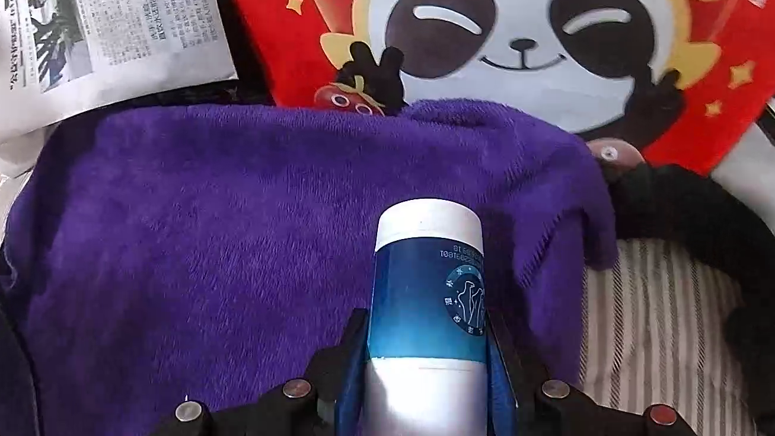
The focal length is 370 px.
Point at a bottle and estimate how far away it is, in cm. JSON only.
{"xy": [426, 362], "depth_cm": 8.7}
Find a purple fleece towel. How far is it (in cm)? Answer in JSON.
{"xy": [182, 250], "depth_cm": 14.4}
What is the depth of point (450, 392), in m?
0.09
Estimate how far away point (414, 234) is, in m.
0.10
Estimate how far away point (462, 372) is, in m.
0.09
